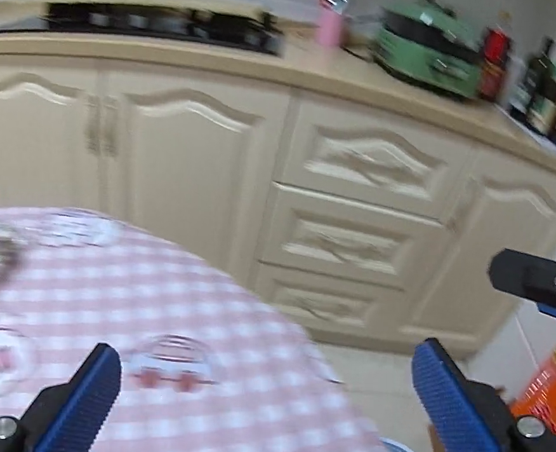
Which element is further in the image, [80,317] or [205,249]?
[205,249]

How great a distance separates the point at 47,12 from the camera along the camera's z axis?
858 millimetres

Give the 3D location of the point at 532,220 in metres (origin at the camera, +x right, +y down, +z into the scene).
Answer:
(0.659, -0.019, 0.858)

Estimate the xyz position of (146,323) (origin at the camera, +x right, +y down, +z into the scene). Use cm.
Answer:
(-10.0, 7.4, 27.9)

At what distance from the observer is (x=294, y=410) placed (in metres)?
0.246

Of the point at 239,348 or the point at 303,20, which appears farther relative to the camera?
the point at 303,20

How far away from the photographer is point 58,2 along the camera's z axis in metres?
0.798

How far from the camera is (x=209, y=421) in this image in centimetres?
22.7

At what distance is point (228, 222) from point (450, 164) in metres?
0.528

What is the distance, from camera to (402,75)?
847mm

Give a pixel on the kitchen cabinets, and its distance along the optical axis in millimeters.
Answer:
(160, 144), 809 millimeters

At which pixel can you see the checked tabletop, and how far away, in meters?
[147,322], 0.280 meters

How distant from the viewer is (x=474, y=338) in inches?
44.66

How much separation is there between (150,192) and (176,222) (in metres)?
0.099

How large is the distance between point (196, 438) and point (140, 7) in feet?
2.879

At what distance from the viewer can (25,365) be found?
22.0 centimetres

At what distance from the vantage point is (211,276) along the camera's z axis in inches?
13.25

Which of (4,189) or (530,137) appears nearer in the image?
(530,137)

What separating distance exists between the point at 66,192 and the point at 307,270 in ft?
2.151
